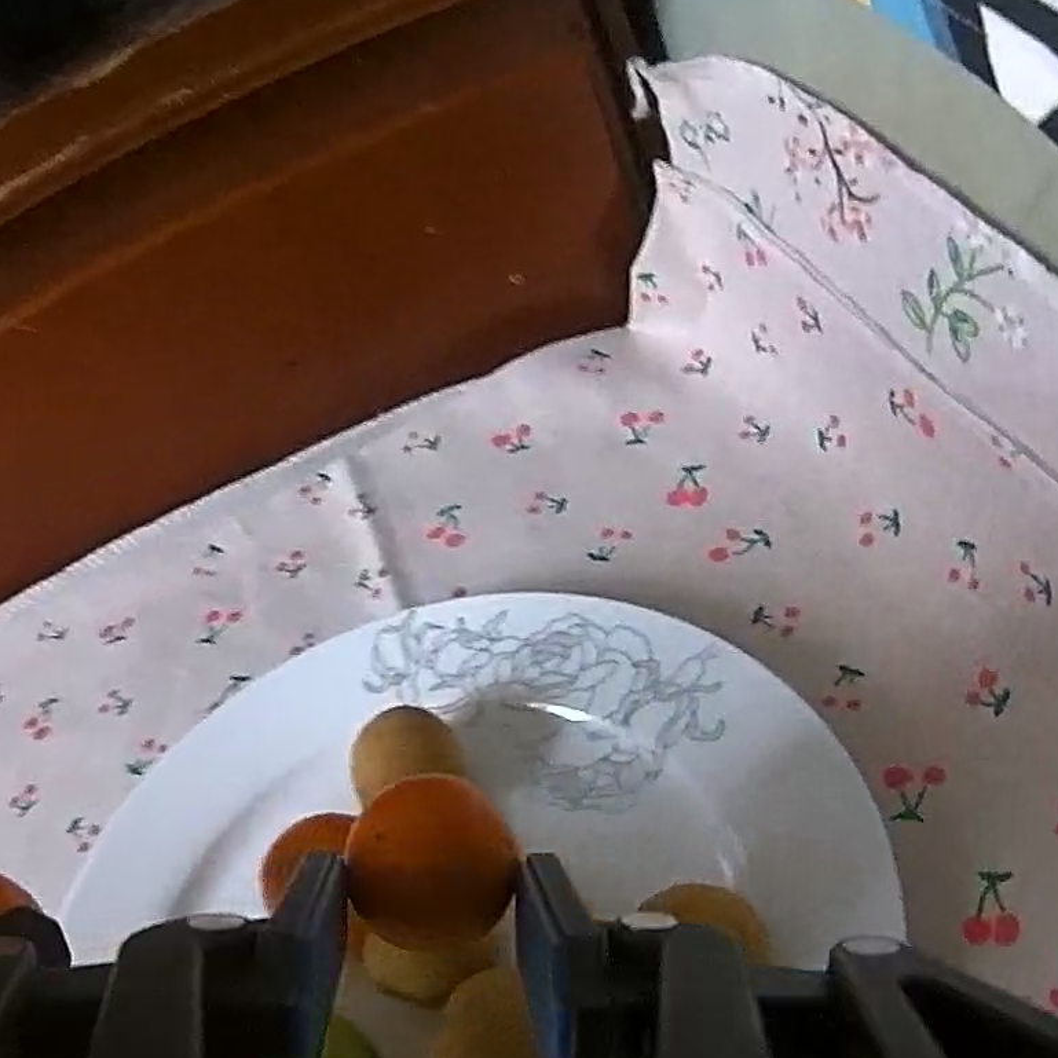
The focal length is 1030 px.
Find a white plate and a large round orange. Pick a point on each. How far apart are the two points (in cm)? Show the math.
White plate: pixel (633, 745), depth ≈ 23.5 cm
Large round orange: pixel (435, 856), depth ≈ 13.6 cm
Difference across the image ≈ 4.7 cm
Depth difference = 23.5 - 13.6 = 9.9 cm
Distance = sqrt(difference across the image^2 + depth difference^2) = sqrt(4.7^2 + 9.9^2) = 11.0 cm
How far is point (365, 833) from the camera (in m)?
0.141
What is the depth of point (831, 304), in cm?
24.2
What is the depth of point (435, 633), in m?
0.273
